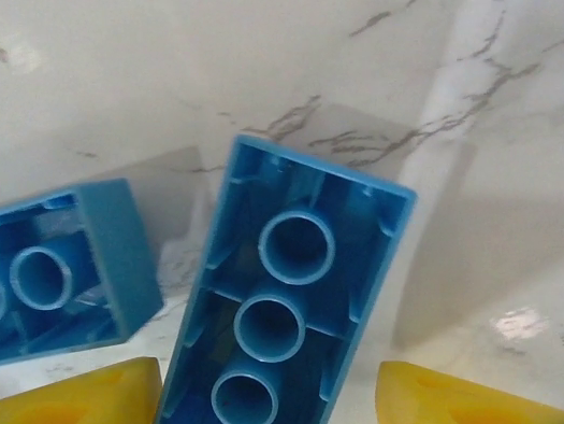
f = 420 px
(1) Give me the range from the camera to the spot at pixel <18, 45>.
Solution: around 3.9 inches
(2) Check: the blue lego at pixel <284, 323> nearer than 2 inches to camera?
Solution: no
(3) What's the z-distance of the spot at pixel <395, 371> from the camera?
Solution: around 3.3 inches
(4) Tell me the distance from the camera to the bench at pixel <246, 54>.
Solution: around 3.6 inches
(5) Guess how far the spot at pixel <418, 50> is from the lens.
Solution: around 3.4 inches
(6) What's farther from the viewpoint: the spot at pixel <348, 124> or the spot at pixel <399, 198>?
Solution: the spot at pixel <348, 124>
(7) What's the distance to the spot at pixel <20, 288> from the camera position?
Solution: around 3.2 inches
